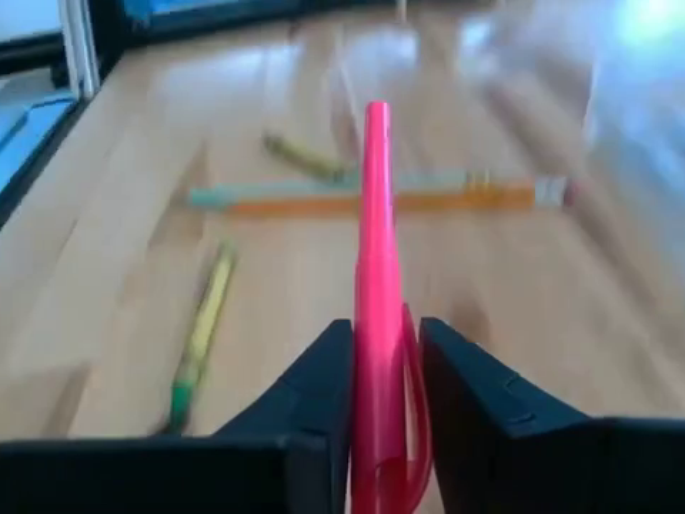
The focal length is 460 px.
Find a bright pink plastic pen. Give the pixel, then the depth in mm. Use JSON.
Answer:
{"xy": [376, 243], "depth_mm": 128}

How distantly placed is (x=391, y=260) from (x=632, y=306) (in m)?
0.12

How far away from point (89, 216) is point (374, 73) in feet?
0.78

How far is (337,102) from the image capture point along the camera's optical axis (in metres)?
0.35

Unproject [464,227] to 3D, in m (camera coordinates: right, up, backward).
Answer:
(0.059, 0.014, -0.228)

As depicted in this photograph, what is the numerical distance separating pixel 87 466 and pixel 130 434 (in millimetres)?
154

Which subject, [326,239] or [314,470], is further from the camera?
[326,239]

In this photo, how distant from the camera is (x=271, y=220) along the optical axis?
0.25m

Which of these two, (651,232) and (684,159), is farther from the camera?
(684,159)

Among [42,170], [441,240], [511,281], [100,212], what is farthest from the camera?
[42,170]

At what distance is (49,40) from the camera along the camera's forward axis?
51.5cm

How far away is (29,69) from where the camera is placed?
0.51 metres

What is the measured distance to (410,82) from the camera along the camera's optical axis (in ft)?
1.17

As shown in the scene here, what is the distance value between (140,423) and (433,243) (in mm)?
146

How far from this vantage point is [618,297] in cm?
18.5

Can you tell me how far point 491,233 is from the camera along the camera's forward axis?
0.727 ft

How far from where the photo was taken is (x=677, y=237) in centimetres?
20.3

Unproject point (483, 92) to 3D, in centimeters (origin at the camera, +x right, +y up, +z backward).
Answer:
(9.8, 11.5, -32.7)
